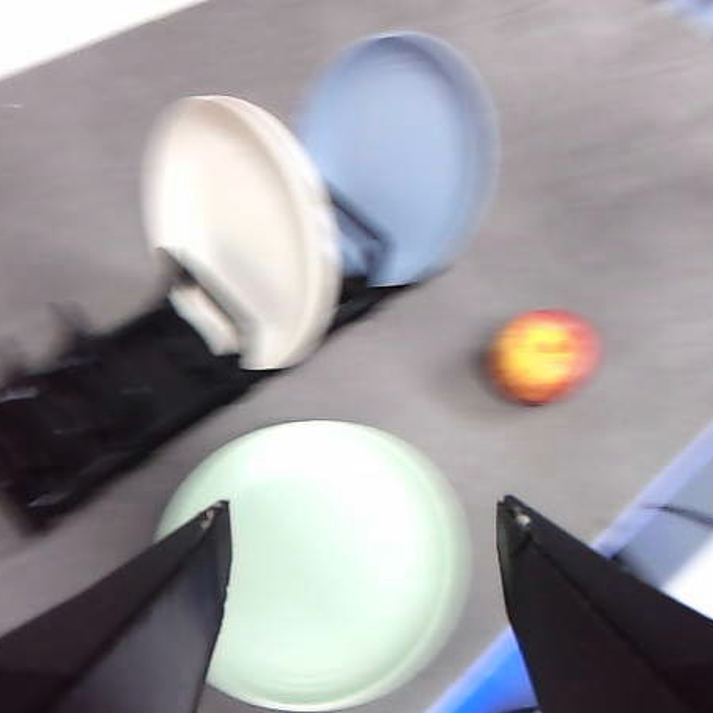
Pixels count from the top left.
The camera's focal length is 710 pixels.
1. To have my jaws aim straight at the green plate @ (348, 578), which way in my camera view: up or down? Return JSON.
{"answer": "down"}
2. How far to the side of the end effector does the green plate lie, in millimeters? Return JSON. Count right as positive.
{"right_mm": -12}
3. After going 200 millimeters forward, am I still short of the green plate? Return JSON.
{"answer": true}
